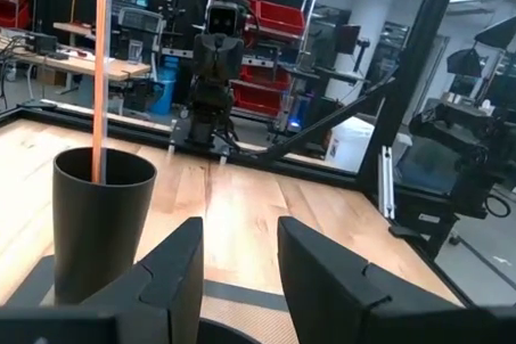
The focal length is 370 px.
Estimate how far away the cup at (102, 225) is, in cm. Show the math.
Actual span ≈ 6.6 cm
Edges: (54, 225), (144, 225)
Span in pixels = 144 - 54 = 90 px
Distance = focal length · actual span / span in pixels = 370 · 6.6 / 90 = 27.1 cm
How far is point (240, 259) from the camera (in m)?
0.445
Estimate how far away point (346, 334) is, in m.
0.065
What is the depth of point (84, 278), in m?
0.283
